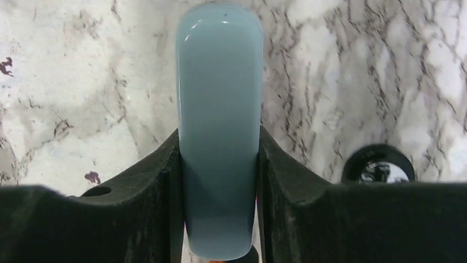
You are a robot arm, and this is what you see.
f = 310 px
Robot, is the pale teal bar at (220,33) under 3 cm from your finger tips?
No.
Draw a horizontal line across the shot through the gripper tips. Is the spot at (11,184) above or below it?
Below.
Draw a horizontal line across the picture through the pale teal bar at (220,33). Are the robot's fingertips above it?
No.
